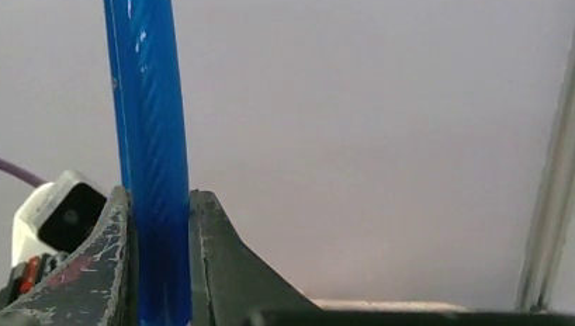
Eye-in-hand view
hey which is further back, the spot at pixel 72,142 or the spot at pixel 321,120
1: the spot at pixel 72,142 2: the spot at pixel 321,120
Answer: 2
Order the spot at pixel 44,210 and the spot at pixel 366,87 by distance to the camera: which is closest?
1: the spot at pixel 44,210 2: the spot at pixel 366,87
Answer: 1
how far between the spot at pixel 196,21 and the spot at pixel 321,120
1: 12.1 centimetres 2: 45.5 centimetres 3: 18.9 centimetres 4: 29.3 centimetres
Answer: 3
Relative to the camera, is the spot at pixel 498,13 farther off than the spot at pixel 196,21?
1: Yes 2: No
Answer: 1
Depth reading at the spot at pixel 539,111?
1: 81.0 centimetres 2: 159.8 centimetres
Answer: 1
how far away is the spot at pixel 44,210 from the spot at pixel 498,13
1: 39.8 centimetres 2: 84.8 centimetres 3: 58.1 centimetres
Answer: 3
